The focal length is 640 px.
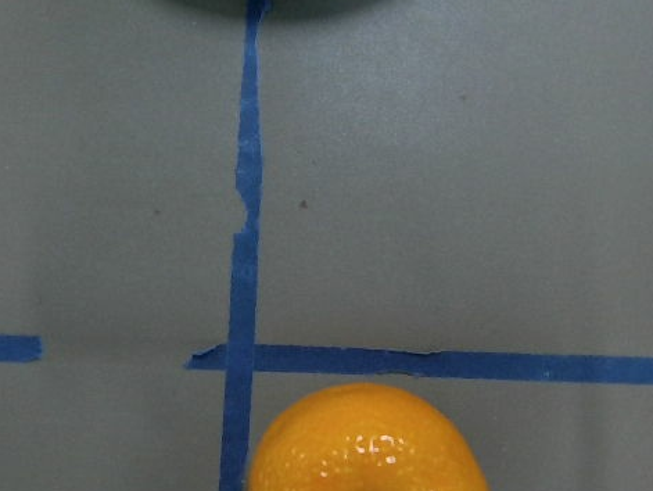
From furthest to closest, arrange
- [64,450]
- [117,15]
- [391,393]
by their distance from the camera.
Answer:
[117,15] → [64,450] → [391,393]

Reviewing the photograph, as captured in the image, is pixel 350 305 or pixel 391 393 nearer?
pixel 391 393

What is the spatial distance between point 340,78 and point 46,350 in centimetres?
14.9

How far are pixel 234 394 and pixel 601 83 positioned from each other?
18.2cm

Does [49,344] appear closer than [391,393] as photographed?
No

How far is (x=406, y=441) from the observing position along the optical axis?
18.4 cm

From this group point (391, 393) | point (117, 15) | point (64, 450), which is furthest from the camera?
point (117, 15)

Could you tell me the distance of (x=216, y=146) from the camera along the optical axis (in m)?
0.242

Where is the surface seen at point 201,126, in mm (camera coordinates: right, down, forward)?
(-47, -45, 243)

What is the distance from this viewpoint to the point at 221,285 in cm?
23.5

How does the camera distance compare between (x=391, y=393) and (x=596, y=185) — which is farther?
(x=596, y=185)

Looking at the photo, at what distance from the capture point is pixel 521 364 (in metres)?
0.236

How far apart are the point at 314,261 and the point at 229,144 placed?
55mm

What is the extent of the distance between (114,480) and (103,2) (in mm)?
180

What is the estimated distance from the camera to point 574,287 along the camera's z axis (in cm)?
24.1

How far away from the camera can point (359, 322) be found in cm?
23.6

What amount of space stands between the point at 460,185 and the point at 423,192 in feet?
0.047

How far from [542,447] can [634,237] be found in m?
0.085

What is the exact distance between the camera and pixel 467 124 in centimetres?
24.7

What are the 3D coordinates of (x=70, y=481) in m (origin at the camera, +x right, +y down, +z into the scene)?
(-0.091, 0.084, 0.225)

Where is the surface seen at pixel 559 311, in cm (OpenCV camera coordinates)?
(8.6, 2.4, 23.9)

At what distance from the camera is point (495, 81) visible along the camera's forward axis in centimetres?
24.9

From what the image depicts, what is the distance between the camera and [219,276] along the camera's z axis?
236 millimetres
